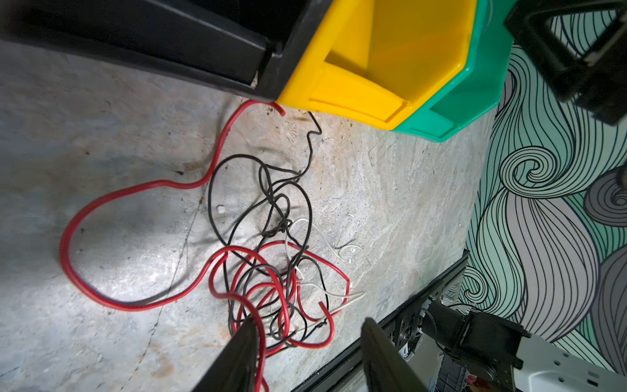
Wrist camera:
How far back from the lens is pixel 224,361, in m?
0.068

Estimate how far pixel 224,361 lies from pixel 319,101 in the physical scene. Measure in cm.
12.5

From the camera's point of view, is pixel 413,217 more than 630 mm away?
Nope

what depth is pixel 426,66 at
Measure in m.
0.163

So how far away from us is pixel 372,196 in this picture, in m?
0.254

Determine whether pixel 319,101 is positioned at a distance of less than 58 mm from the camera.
Nope

